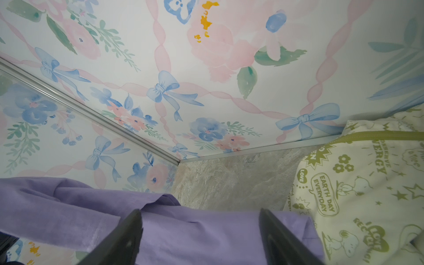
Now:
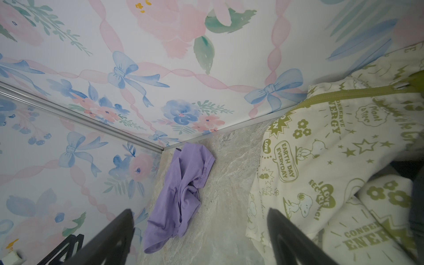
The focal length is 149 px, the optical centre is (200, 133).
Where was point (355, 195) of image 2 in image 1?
[411, 242]
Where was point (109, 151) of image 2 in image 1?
[130, 157]
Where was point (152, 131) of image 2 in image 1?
[174, 143]
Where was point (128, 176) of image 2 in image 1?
[144, 184]
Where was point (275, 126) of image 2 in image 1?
[312, 157]
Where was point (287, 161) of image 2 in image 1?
[327, 194]
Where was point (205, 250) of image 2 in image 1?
out of view
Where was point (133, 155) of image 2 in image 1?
[151, 164]
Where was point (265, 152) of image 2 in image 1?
[301, 181]
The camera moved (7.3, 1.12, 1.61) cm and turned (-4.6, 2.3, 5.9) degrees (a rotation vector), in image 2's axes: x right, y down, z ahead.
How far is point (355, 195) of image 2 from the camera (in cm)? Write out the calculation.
Same point in image 1: (411, 242)
Lens distortion: small, but non-square pixels can throw off triangulation
Estimated depth ≈ 20.3 cm
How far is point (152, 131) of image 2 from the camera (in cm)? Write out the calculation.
Same point in image 1: (174, 143)
Lens distortion: small
Corrected for the turn = (174, 143) rotated by (4.6, -2.3, -5.9) degrees = (168, 134)
Shift in x = 168 - 152 = 16 px
Pixels from centre = 168 - 200 = -32 px
Depth = (focal length × move right - pixels from centre × move ahead) / shift = (149 × 7.3 - (-32) × 1.61) / 16 = (1087.7 - (-51.52)) / 16 = 1139.22 / 16 = 71.2 cm
